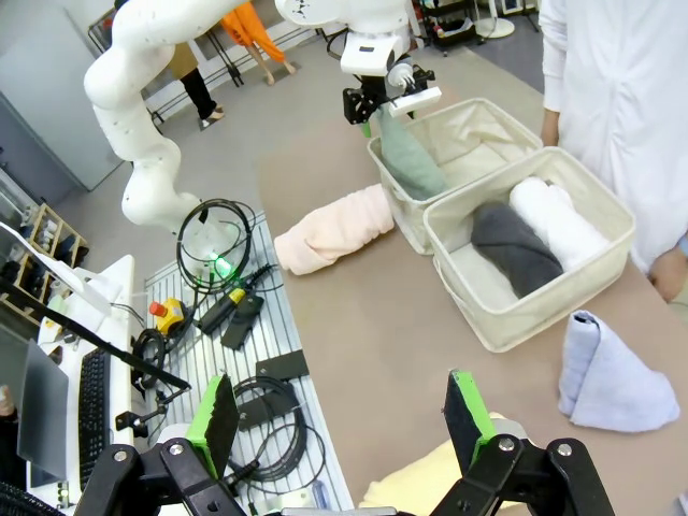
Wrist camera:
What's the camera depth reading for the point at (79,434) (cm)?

83.8 cm from the camera.

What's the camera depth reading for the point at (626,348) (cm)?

36.6 cm from the camera.

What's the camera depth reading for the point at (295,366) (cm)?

84.0 cm from the camera.

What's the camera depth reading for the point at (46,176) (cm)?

386.1 cm from the camera.

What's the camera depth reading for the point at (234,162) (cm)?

278.8 cm from the camera.

